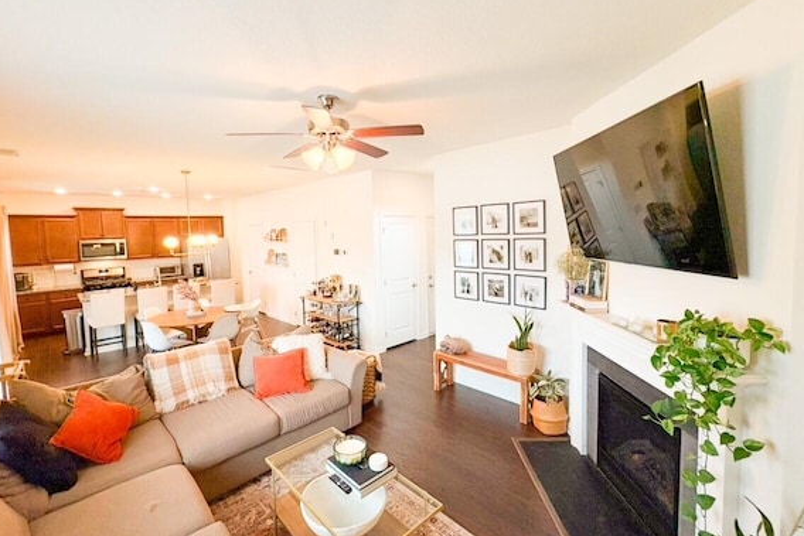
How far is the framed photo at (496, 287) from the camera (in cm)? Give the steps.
Edges: (496, 273), (496, 303)
Physical span ≈ 31.6 cm
Span in pixels = 303 − 273 = 30 px
Focal length ≈ 350 px
Distance from the camera = focal length × physical span ÷ span in pixels = 350 × 31.6 ÷ 30 = 368.7 cm
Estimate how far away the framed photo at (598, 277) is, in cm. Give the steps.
Edges: (599, 259), (597, 299)
Physical span ≈ 29.5 cm
Span in pixels = √((599 − 597)² + (299 − 259)²) = 40 px
Distance from the camera = focal length × physical span ÷ span in pixels = 350 × 29.5 ÷ 40 = 258.1 cm
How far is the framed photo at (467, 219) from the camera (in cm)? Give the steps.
Edges: (465, 206), (465, 236)
Physical span ≈ 33.4 cm
Span in pixels = 236 − 206 = 30 px
Distance from the camera = focal length × physical span ÷ span in pixels = 350 × 33.4 ÷ 30 = 389.7 cm
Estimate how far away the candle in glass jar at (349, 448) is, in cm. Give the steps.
Edges: (332, 450), (367, 450)
Physical span ≈ 19.1 cm
Span in pixels = 367 − 332 = 35 px
Distance from the camera = focal length × physical span ÷ span in pixels = 350 × 19.1 ÷ 35 = 191.0 cm
